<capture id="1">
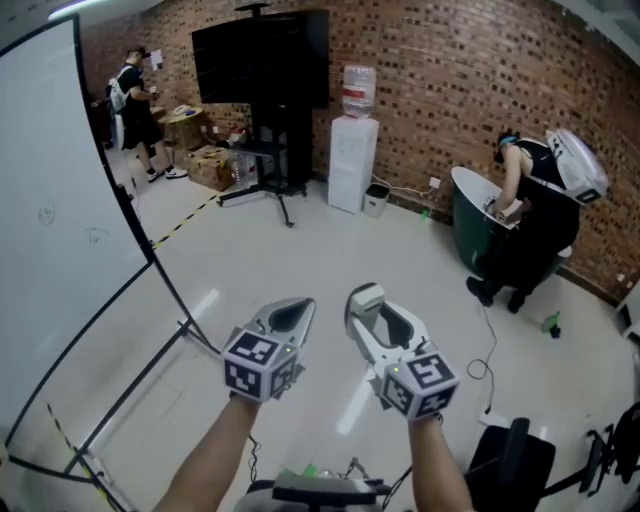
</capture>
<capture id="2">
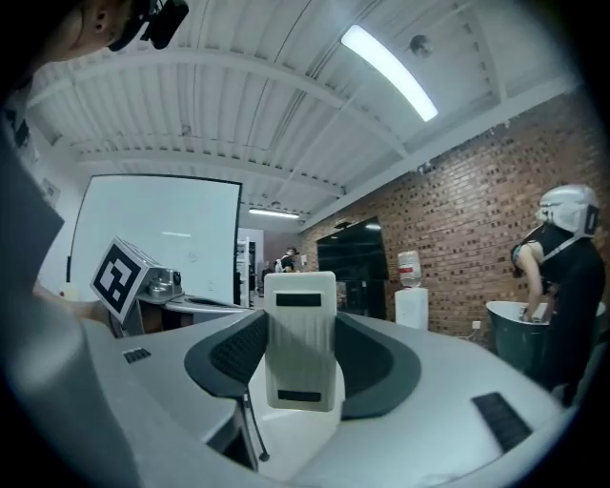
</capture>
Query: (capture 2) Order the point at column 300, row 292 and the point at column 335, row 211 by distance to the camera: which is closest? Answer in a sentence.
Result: Checking the point at column 300, row 292 against the point at column 335, row 211, the one with less depth is the point at column 300, row 292.
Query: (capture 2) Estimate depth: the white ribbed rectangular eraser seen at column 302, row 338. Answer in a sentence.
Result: The white ribbed rectangular eraser seen at column 302, row 338 sits 0.09 m from the camera.
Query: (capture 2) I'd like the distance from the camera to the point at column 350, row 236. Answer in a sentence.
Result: The distance between the lens and the point at column 350, row 236 is 1.72 m.
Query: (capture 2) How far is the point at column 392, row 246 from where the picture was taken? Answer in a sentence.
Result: The range from the camera to the point at column 392, row 246 is 1.85 m.
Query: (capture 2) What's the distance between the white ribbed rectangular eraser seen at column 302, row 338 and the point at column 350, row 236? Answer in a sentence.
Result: Measured point to point, the white ribbed rectangular eraser seen at column 302, row 338 and the point at column 350, row 236 are 1.74 m apart.
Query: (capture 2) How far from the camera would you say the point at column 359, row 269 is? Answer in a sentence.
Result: Along the camera's viewing axis, the point at column 359, row 269 is 1.59 m out.
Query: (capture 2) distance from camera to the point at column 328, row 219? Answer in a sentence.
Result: The point at column 328, row 219 lies at roughly 3.15 m from the camera.
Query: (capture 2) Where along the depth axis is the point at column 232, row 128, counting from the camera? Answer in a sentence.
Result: The distance from the camera to the point at column 232, row 128 comes out to 1.35 m.
